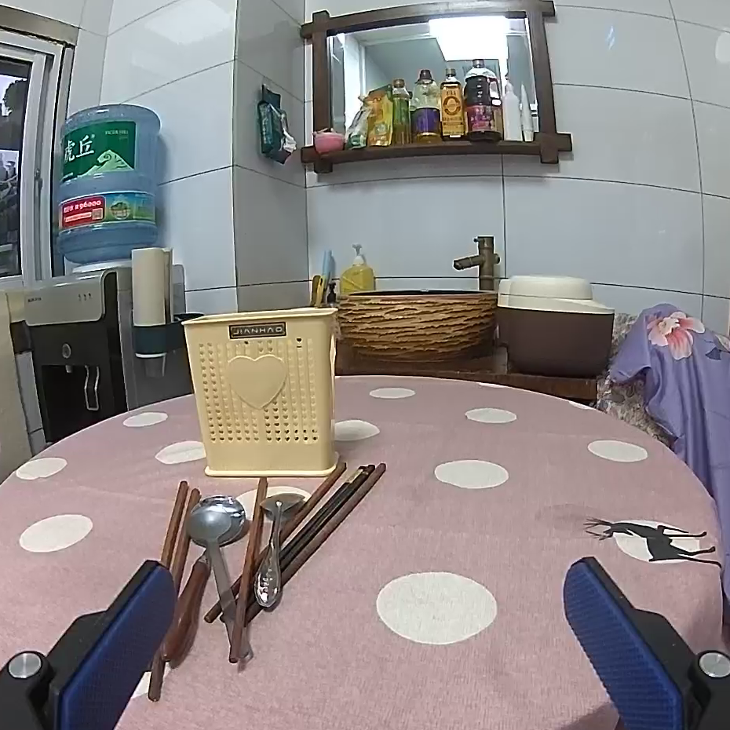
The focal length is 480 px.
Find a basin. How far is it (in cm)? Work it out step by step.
Pixel: (386, 323)
Opposite edges: (417, 291), (417, 360)
Apparent size = 360 - 291 = 69 px
Actual size ≈ 14.4 cm
Depth = focal length · actual size / apparent size = 480 · 14.4 / 69 = 100.2 cm
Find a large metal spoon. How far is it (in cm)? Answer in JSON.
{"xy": [216, 522], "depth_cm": 34.6}
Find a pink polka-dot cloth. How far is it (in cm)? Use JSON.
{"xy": [421, 702], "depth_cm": 19.8}
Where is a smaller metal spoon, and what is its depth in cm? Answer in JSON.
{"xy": [268, 585], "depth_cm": 28.3}
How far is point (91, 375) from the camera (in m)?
0.964
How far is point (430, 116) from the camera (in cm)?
110.5
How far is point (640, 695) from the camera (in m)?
0.067
